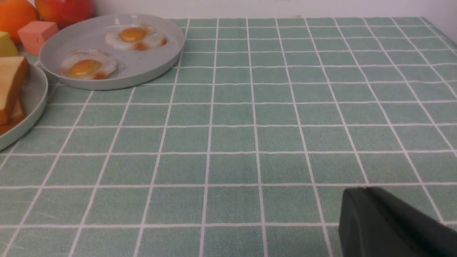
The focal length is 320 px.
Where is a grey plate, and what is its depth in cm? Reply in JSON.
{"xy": [143, 64], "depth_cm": 42.8}
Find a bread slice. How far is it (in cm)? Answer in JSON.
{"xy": [15, 67], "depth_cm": 36.5}
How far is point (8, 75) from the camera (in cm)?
35.1
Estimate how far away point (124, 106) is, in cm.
37.0
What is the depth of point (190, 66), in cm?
43.1
